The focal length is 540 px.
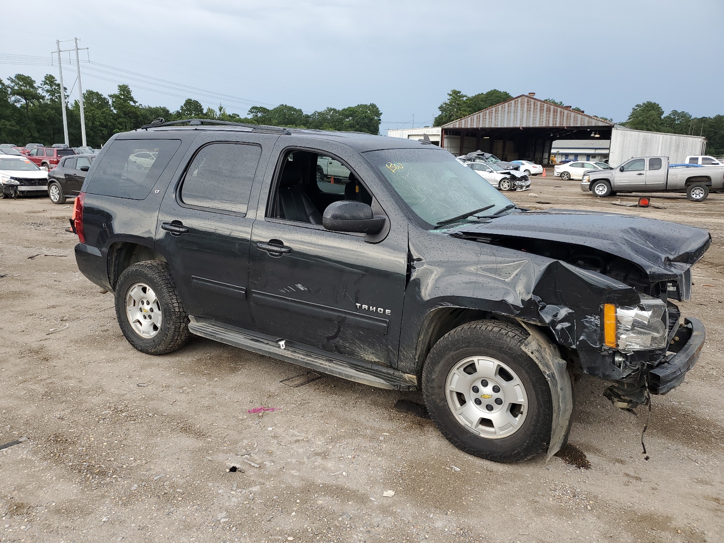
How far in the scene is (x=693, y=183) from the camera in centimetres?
2189

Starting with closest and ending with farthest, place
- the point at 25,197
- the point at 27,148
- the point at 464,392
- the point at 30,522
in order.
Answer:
the point at 30,522, the point at 464,392, the point at 25,197, the point at 27,148

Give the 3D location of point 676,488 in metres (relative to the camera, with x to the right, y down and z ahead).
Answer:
(1.79, 1.24, 3.05)

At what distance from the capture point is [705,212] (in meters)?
18.0

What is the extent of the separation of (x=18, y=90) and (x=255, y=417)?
273 ft

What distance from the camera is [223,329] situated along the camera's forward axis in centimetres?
437

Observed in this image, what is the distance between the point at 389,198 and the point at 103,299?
4.68 meters

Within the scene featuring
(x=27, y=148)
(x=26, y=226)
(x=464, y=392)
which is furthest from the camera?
(x=27, y=148)

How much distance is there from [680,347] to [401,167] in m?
2.19

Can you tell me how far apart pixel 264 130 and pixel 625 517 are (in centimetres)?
349

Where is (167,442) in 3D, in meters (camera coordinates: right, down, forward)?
(-1.25, 1.10, 3.46)

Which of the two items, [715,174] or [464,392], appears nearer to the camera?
[464,392]

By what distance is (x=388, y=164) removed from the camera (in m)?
3.78

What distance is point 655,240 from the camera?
3.36 metres

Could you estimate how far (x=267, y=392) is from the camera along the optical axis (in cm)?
419

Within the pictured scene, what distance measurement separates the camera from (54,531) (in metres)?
2.62

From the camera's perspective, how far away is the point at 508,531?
269 cm

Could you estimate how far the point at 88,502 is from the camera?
2854 mm

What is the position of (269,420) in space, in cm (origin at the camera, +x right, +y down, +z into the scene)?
(-65, 104, 376)

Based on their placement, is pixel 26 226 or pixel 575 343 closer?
pixel 575 343

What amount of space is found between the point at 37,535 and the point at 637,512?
304cm

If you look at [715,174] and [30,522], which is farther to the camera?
[715,174]

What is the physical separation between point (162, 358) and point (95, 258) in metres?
1.15
